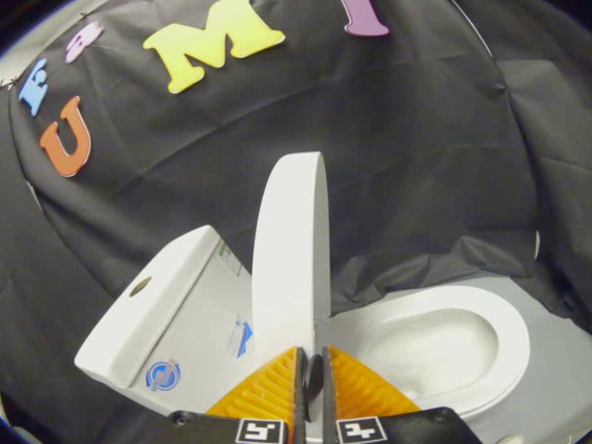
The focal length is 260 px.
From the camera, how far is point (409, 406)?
67 millimetres

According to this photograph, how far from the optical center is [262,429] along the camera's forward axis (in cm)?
5.5

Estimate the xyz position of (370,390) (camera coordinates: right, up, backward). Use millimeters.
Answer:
(30, -80, -83)

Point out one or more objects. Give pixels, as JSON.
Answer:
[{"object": "round flush button", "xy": [140, 286]}]

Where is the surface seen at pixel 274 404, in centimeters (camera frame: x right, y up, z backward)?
(-1.0, -8.0, -7.6)

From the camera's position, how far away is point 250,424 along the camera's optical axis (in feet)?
0.19

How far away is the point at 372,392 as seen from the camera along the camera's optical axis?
8.1 centimetres

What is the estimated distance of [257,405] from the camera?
75 mm

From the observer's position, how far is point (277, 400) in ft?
0.26

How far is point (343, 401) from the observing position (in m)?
0.08

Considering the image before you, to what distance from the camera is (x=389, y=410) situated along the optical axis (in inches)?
2.60
